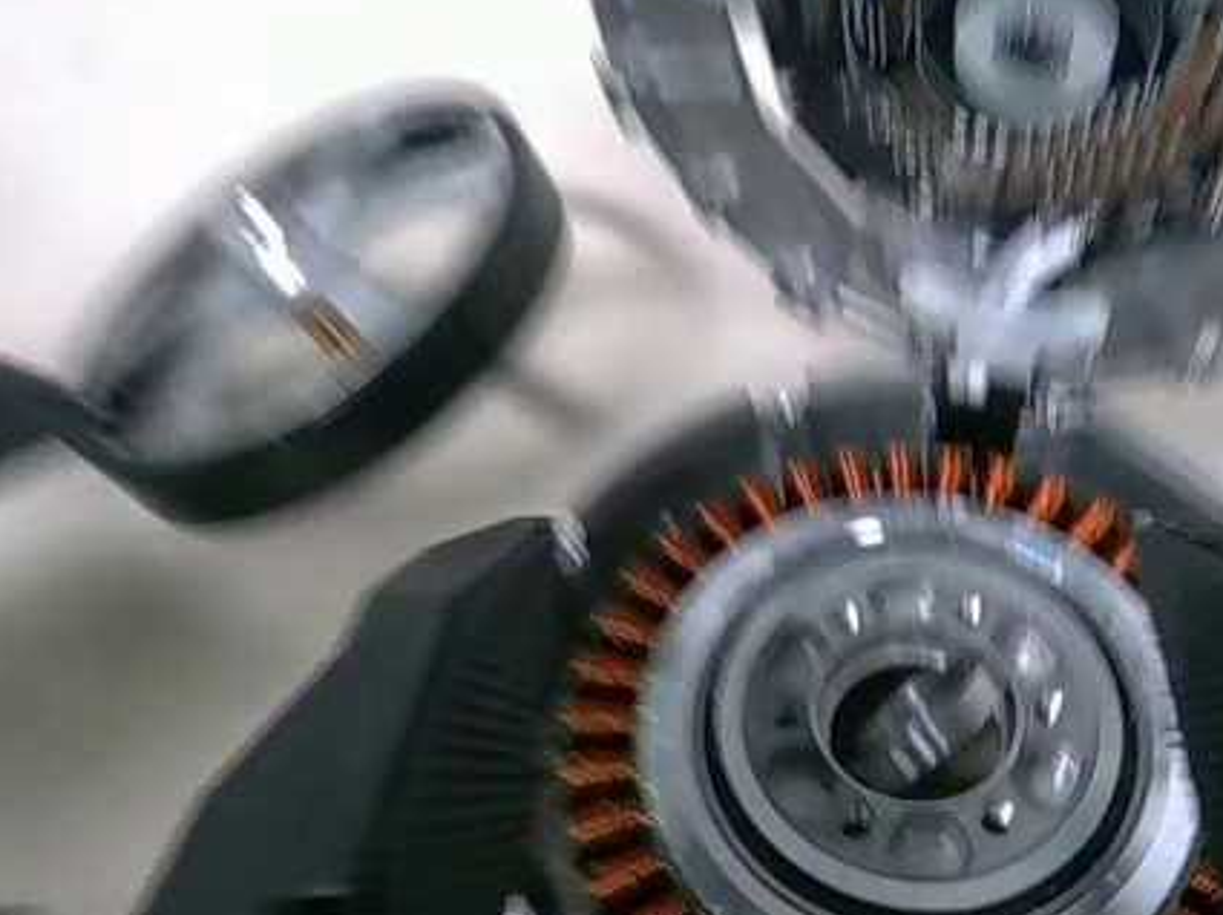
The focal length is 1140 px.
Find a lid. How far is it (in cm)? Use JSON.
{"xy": [346, 277], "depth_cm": 16.6}
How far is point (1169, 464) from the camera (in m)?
0.135
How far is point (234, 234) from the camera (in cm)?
18.3
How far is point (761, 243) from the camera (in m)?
0.142
